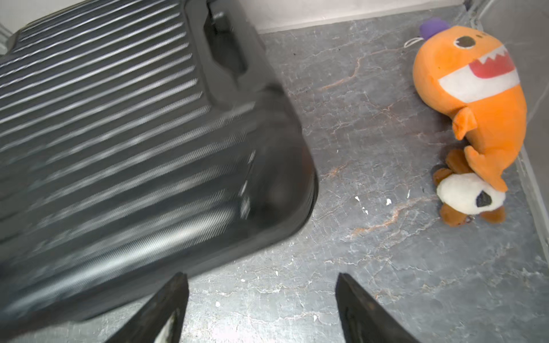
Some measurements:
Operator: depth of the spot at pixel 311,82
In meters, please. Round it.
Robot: 0.41 meters
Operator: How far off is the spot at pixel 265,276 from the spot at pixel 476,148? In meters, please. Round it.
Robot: 0.37 meters
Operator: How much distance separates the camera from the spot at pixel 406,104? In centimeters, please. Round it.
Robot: 36 centimeters
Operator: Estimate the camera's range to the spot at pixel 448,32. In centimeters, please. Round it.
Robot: 29 centimeters
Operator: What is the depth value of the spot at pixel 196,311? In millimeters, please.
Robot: 326 millimeters
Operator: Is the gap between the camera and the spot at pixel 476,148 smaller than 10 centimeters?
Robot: nope
